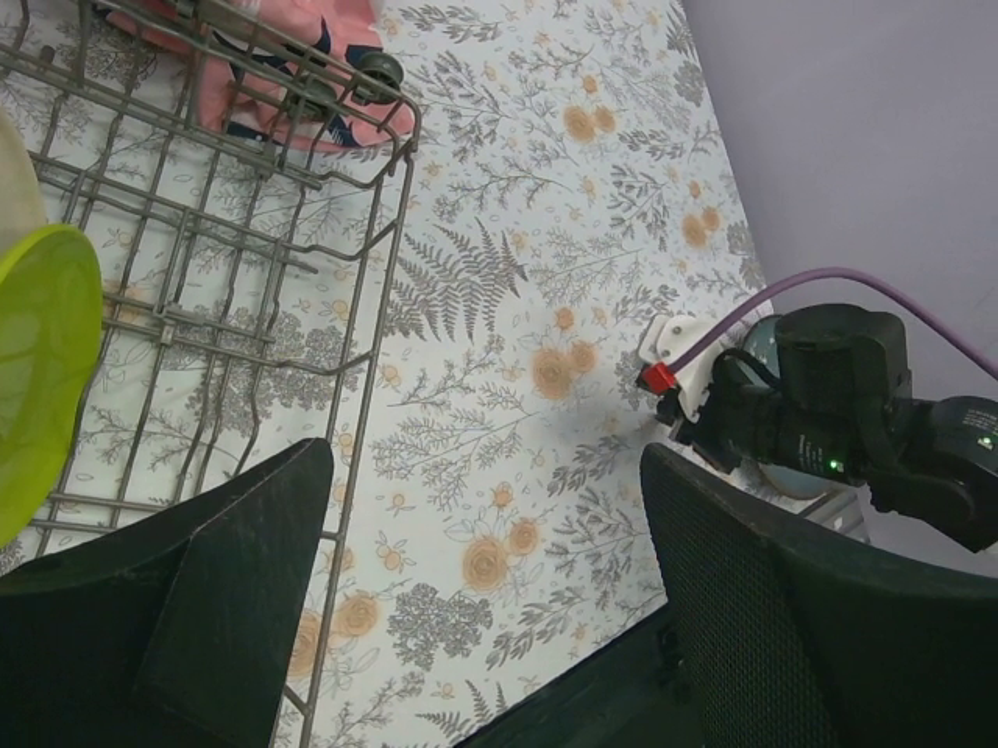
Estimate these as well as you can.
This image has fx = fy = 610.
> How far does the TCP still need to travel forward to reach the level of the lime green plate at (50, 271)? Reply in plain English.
14.2 cm or so.
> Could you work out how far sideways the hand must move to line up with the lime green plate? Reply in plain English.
For the lime green plate: 20.9 cm to the left.
